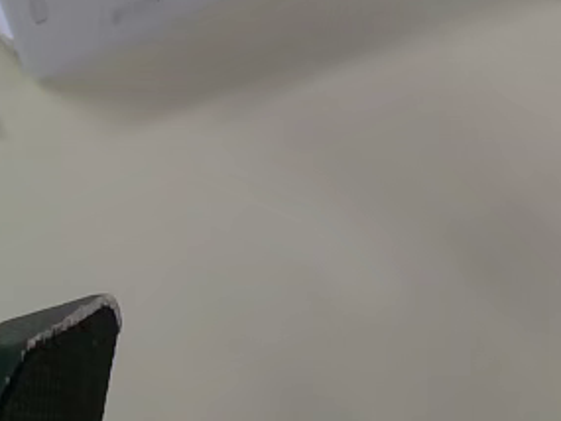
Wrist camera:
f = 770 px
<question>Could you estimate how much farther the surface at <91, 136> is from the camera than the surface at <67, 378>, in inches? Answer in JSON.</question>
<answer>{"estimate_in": 6.4}</answer>
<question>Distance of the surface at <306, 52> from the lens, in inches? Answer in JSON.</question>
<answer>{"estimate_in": 10.7}</answer>
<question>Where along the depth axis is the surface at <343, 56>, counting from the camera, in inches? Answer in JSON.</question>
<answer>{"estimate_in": 10.6}</answer>
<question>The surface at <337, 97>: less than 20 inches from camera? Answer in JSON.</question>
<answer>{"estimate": true}</answer>
